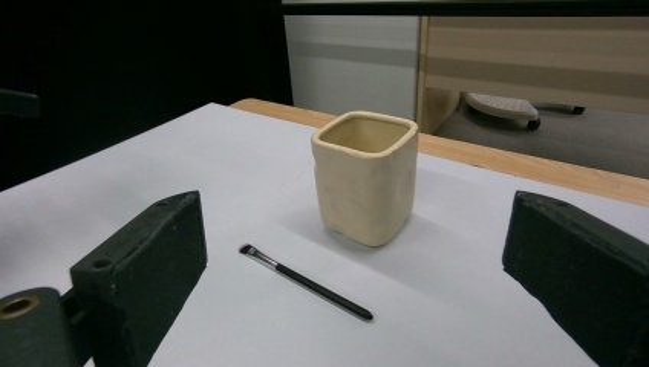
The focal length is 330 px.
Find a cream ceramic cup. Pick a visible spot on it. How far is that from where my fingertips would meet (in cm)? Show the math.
Where the fingertips would meet: pixel (349, 208), depth ≈ 11.2 cm
Cream ceramic cup: pixel (362, 181), depth ≈ 27.8 cm
Ahead = object depth − fingertip depth = 27.8 − 11.2 = 16.6 cm
Right of the fingertips ≈ 2.4 cm
Down from the fingertips ≈ -1.1 cm
Straight-line distance = √(ahead² + right² + down²) = √(16.6² + 2.4² + (-1.1)²) = 16.8 cm
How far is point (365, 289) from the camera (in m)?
0.287
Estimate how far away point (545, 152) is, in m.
1.542
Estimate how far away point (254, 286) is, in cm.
30.1
